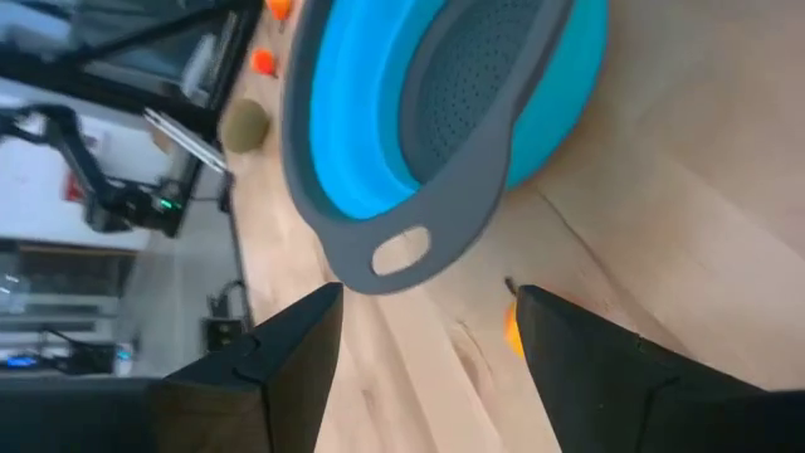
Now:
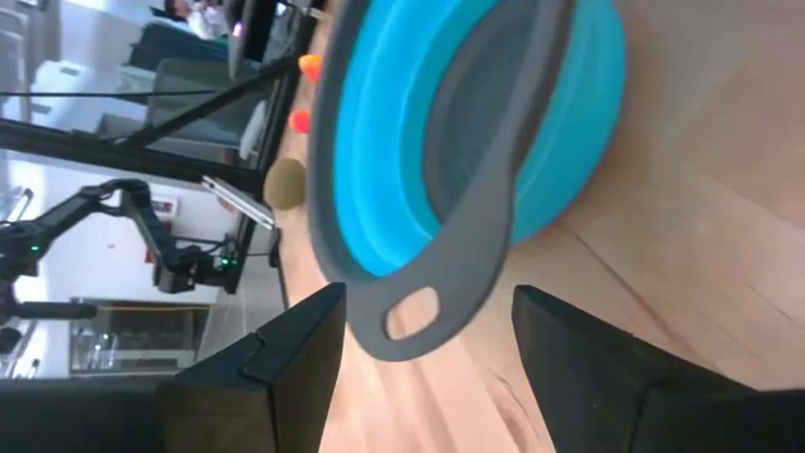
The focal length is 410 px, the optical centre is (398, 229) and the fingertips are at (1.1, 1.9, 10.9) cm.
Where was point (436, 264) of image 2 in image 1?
[428, 206]
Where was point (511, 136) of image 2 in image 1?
[514, 94]
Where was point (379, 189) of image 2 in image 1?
[355, 137]
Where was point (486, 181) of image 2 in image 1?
[486, 132]
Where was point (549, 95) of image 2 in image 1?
[546, 62]
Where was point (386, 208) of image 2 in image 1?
[362, 157]
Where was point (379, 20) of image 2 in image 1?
out of view
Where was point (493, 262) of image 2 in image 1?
[488, 205]
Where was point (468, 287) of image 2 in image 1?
[460, 227]
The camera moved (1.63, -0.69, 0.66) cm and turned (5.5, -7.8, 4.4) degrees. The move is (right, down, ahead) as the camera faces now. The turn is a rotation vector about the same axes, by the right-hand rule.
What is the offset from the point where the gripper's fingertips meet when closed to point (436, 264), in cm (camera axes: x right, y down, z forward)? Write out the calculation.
In image 1: (428, 206)
Lens distortion: small
Corrected for the turn = (428, 206) rotated by (-5.5, 7.8, -4.4) degrees = (485, 241)
Shift in x = 485 - 436 = 49 px
Pixels from centre = 485 - 398 = 87 px
Depth = (focal length * move right - pixels from centre * move ahead) / shift = (410 * 1.63 - 87 * 0.66) / 49 = (668.3 - 57.42) / 49 = 610.88 / 49 = 12.5 cm
Right of the camera = (x - centre x) * depth / focal length = (436 - 398) * 12.5 / 410 = 1.2 cm
Down from the camera = (y - centre y) * depth / focal length = (264 - 229) * 12.5 / 410 = 1.1 cm
Offset = (right, down, depth) - fingertips = (1.2, 1.1, 12.5) - (1.1, 1.9, 10.9) = (0.1, -0.8, 1.6) cm
Between the fingers? no
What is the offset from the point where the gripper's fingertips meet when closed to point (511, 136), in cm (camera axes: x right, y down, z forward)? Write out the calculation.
In image 1: (514, 94)
Lens distortion: small
Corrected for the turn = (514, 94) rotated by (-5.5, 7.8, -4.4) degrees = (563, 120)
Shift in x = 563 - 511 = 52 px
Pixels from centre = 563 - 398 = 165 px
Depth = (focal length * move right - pixels from centre * move ahead) / shift = (410 * 1.63 - 165 * 0.66) / 52 = (668.3 - 108.9) / 52 = 559.4 / 52 = 10.8 cm
Right of the camera = (x - centre x) * depth / focal length = (511 - 398) * 10.8 / 410 = 3.0 cm
Down from the camera = (y - centre y) * depth / focal length = (136 - 229) * 10.8 / 410 = -2.4 cm
Offset = (right, down, depth) - fingertips = (3.0, -2.4, 10.8) - (1.1, 1.9, 10.9) = (1.9, -4.3, -0.1) cm
Between the fingers? no
